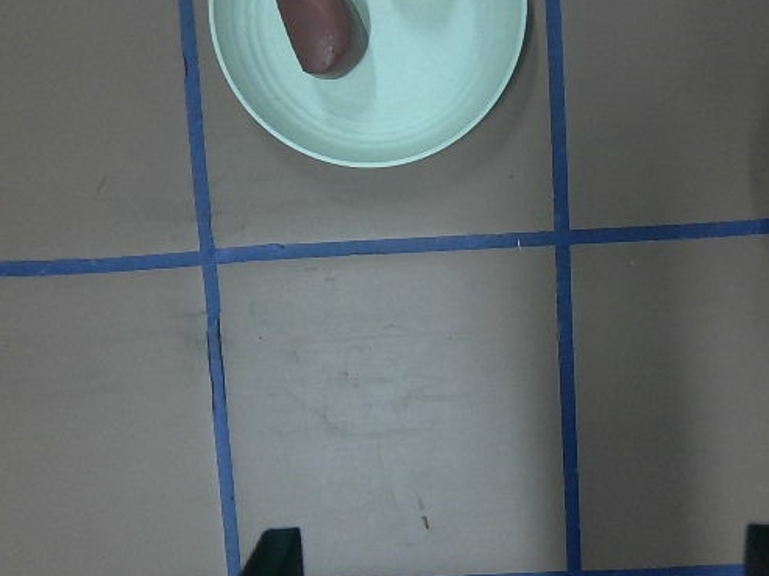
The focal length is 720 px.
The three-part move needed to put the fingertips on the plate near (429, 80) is 0.034 m left, 0.157 m up and 0.331 m forward.
